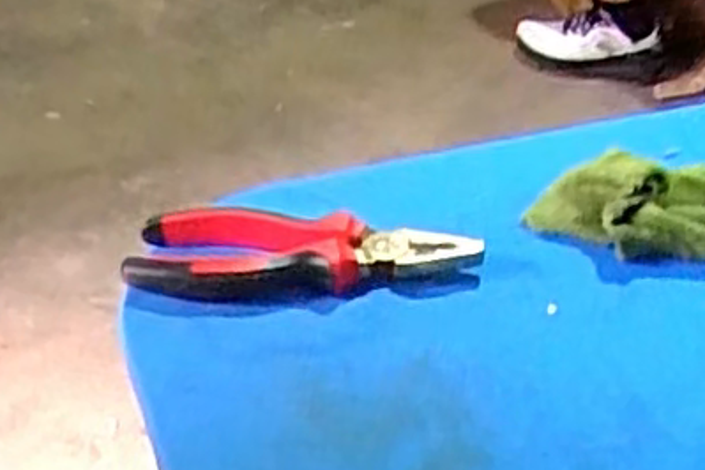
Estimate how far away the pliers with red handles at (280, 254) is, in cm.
50.2
